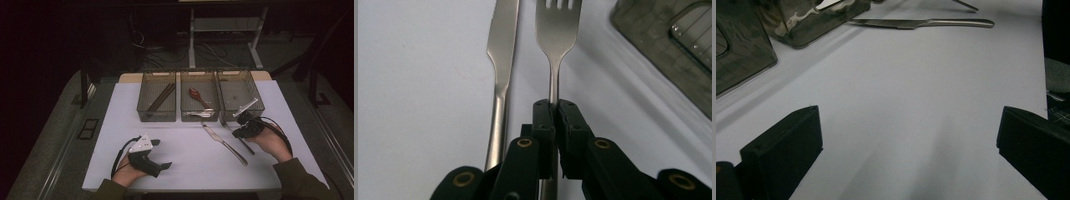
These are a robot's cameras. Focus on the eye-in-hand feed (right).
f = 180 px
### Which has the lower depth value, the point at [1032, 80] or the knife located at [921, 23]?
The point at [1032, 80], I think.

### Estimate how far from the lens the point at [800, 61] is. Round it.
8 inches.

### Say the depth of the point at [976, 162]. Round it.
Looks like 6 inches.

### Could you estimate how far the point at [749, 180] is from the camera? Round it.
Roughly 2 inches.

